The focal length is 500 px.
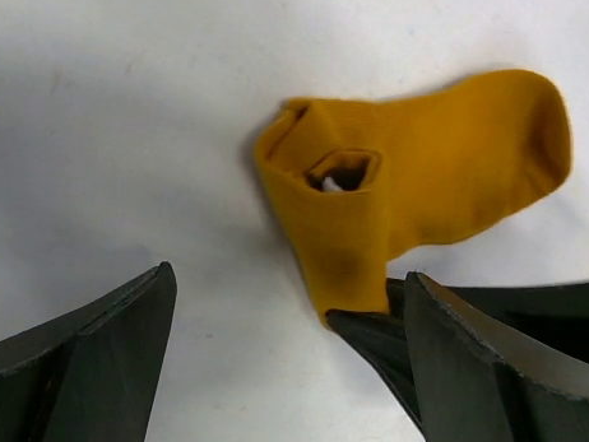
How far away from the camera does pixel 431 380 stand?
0.382ft

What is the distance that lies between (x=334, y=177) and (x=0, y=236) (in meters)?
0.113

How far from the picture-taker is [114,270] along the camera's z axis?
0.167m

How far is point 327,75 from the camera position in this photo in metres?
0.193

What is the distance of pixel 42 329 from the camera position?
97 mm

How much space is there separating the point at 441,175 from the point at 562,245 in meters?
0.189

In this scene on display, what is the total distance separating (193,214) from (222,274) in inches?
1.15

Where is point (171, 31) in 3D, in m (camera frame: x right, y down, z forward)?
(-0.038, -0.058, 0.153)

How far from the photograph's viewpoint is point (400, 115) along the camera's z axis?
21.8cm

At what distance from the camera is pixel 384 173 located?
0.184 m

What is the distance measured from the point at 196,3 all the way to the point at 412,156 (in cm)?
11.7

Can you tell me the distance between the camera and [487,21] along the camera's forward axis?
0.239 m

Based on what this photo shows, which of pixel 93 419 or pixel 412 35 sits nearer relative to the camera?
pixel 93 419

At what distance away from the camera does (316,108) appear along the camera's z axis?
18.5 centimetres

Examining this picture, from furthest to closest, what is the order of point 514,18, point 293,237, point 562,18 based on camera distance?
point 562,18 → point 514,18 → point 293,237

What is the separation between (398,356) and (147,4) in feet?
0.514

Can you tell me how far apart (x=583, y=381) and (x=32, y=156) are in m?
0.142

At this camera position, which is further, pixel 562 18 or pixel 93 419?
pixel 562 18

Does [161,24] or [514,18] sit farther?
[514,18]

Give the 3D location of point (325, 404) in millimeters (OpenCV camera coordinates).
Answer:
(16, 96, 260)

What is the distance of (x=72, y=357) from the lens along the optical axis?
8.7cm

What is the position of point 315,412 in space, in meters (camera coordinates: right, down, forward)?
(0.011, 0.099, 0.257)

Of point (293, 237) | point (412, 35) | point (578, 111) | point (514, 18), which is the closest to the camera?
point (293, 237)
